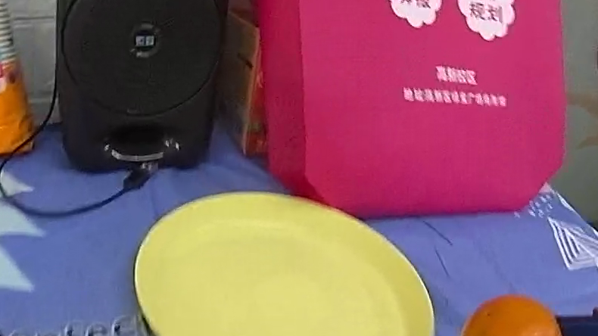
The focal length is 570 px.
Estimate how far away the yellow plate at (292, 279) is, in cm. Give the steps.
True span ≈ 18.6 cm
Opposite edges: (136, 260), (433, 326)
Span in the image = √((433 - 136)² + (326 - 260)²) = 304 px
Distance = focal length × true span / span in the image = 570 × 18.6 / 304 = 34.9 cm
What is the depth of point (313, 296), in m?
0.364
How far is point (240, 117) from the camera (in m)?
0.490
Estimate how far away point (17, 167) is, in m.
0.432
